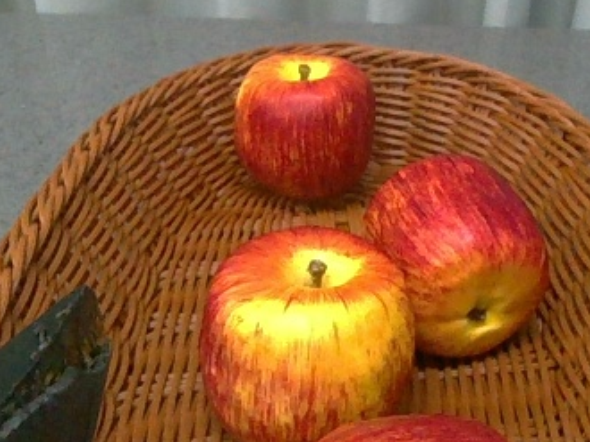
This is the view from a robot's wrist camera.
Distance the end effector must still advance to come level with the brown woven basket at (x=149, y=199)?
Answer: 0.198 m
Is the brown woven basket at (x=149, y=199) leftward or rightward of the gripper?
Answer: left
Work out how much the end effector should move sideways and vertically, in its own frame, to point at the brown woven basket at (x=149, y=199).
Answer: left: 0.090 m; down: 0.118 m
